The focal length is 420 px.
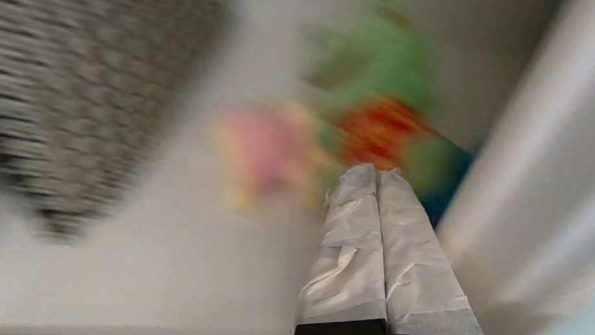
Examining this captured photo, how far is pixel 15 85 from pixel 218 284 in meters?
0.200

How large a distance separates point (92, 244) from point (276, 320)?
16.9 cm

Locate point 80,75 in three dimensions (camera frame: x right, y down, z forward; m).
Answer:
(-0.155, -0.065, 0.324)

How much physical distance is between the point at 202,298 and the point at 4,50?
21.4 centimetres

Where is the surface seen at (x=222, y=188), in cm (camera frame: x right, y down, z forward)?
(-7.4, 2.1, 42.9)

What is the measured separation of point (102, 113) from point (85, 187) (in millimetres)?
66

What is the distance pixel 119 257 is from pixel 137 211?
1.91 inches

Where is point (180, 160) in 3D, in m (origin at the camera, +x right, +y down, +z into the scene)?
(-0.119, -0.007, 0.450)

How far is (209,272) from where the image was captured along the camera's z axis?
0.368 m

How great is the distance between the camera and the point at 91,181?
1.245 feet

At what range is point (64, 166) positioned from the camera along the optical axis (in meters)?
0.349

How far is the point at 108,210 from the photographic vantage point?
0.400 m

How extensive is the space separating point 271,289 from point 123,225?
0.144 meters

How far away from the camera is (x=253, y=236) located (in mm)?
397

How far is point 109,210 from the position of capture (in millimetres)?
400

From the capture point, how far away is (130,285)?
0.352 meters

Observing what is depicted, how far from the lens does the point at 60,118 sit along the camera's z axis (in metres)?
0.329

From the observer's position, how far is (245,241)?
0.392 m
